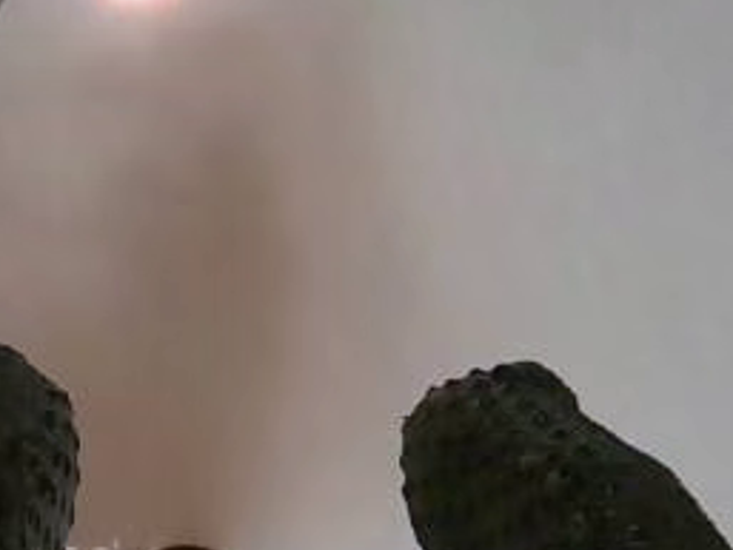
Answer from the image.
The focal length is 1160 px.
Q: Could you check if the surface at (x=226, y=497) is closer to the camera than 1200 mm?
A: yes
Q: Estimate the distance between the camera and the surface at (x=309, y=331). Roughly is fine.
A: about 644 mm
Q: Taking depth into account, what's the distance between the surface at (x=69, y=1) and the surface at (x=309, y=331)? Roughly is fine.
A: about 240 mm
Q: When you look at this photo, can you tell me which of the two, the surface at (x=591, y=485) or the surface at (x=29, y=212), is positioned farther away from the camera that took it?
A: the surface at (x=29, y=212)
Q: From the surface at (x=32, y=249), how far is the surface at (x=657, y=232)? Roughly is fine.
A: about 355 mm
Q: What's the camera depth reading for the surface at (x=69, y=1)? Roughly is fine.
A: about 664 mm
Q: how far apart the surface at (x=226, y=497) and the surface at (x=591, y=485)
Roughly is fine.
A: about 574 mm
Q: Estimate the distance between the camera and the surface at (x=657, y=232). Roughly is fine.
A: about 681 mm
